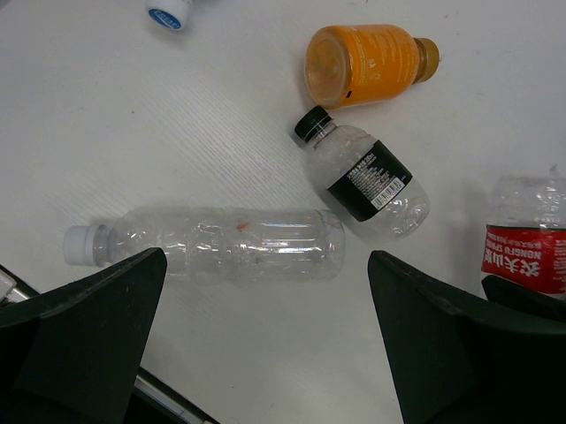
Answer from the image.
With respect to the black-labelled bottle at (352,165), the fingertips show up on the left side of the frame.
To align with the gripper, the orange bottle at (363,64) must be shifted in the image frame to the left.
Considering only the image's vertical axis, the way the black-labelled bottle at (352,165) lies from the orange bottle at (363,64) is down.
